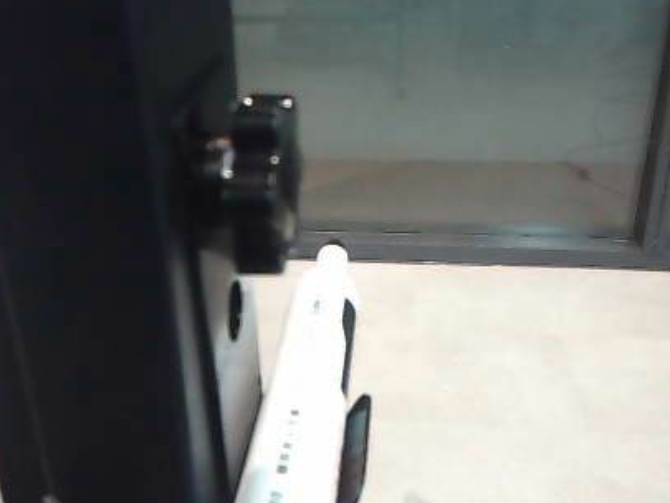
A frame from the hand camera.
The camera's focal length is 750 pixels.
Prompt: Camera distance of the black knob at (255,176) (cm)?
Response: Around 8.3 cm.

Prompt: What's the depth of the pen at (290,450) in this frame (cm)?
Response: It's about 11.0 cm away.

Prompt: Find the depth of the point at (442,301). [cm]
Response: 168.6 cm from the camera.

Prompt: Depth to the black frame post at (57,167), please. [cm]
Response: It's about 7.5 cm away.

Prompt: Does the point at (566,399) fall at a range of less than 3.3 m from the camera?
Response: yes

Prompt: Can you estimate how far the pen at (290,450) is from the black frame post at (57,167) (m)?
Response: Roughly 0.056 m in a straight line.

